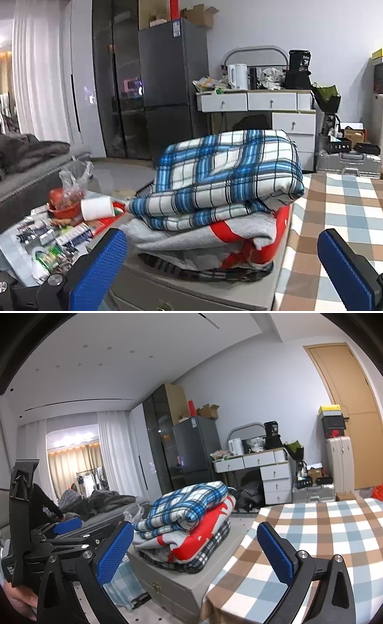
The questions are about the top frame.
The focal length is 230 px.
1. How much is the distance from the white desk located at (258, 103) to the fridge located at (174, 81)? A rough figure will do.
The white desk located at (258, 103) and the fridge located at (174, 81) are 0.7 m apart.
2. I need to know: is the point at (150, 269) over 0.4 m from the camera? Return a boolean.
false
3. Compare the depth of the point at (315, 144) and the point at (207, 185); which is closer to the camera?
Comparing how far the point at (315, 144) and the point at (207, 185) are from the camera, the nearer is the point at (207, 185).
